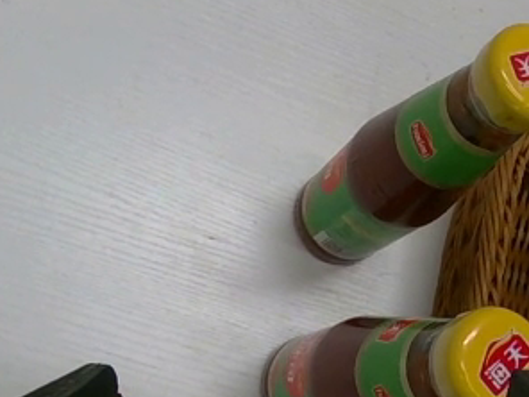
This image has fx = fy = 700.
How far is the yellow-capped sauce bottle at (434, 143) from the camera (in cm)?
26.7
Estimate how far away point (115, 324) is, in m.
0.350
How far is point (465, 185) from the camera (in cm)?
27.3
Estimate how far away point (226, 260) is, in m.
0.373
